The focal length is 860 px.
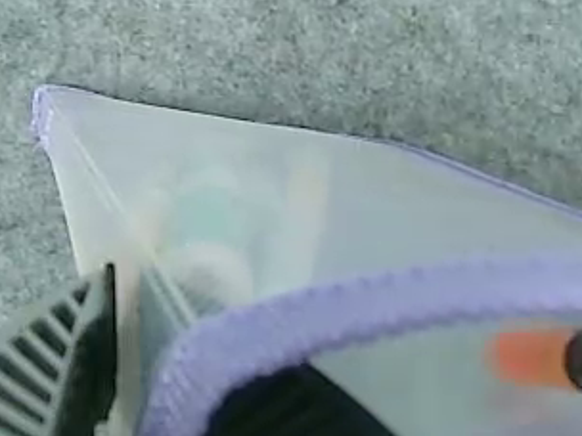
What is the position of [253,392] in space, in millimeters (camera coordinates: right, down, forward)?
(-5, 21, 107)

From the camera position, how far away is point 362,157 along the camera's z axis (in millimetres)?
297

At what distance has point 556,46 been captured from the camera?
355mm

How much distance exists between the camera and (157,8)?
0.978ft

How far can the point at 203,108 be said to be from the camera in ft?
0.983

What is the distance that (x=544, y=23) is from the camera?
0.354 meters

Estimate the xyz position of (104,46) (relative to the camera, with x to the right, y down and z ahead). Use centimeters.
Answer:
(-6.4, -5.9, 29.0)

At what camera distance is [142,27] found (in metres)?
0.295

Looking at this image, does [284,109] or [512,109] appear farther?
[512,109]

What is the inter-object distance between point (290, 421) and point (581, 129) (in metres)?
0.283

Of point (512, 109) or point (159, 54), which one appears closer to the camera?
point (159, 54)

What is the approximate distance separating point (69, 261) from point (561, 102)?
20.2 centimetres

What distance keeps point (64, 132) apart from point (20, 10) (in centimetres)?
5.2

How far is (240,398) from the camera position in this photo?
0.349 ft

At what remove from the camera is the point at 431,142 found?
33.0 centimetres

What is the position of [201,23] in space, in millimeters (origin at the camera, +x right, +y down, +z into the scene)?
(-31, -69, 303)

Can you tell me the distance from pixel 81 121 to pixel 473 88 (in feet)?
0.511

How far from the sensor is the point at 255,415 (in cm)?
10.4

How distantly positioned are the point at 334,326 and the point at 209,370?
16mm

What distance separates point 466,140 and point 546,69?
0.048m
